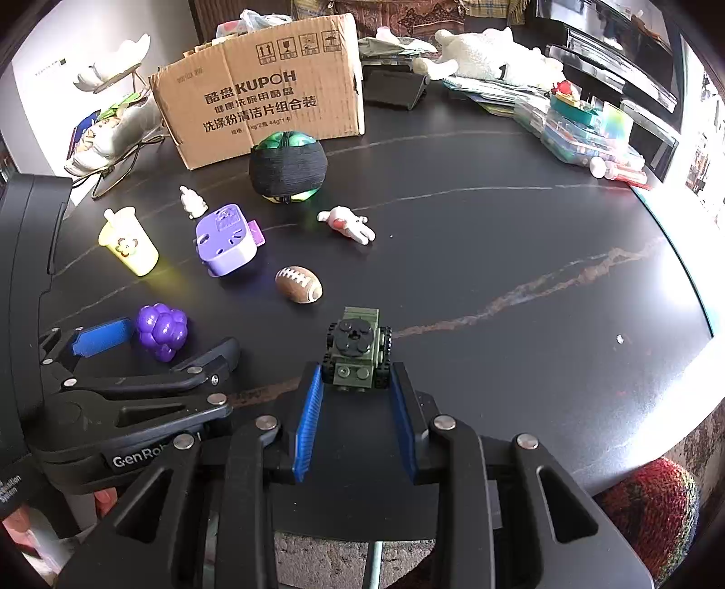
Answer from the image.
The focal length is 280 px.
Query: What's the distance from my viewpoint to pixel (154, 281)?
[a] 19.5 cm [b] 9.6 cm
Result: [a]
Query: Is pixel (550, 218) located more distant from the camera compared to pixel (490, 280)?
[a] Yes [b] No
Result: [a]
Query: Of pixel (151, 406) and pixel (569, 263), which has the smaller depth?
[a] pixel (569, 263) [b] pixel (151, 406)
Result: [b]
Query: the depth at pixel (353, 273)?
[a] 17.5 cm [b] 9.8 cm
Result: [a]
